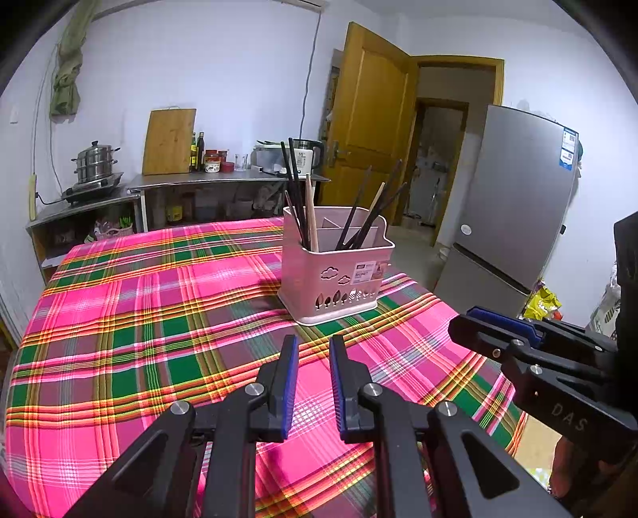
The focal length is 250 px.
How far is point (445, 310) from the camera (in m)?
0.41
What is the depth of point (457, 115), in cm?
231.6
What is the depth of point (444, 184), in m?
3.44
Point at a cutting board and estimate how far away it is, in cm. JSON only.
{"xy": [169, 134], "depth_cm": 112.5}
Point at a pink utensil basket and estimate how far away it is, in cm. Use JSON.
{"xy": [326, 285], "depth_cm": 32.0}
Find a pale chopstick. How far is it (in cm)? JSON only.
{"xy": [311, 214], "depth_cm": 26.5}
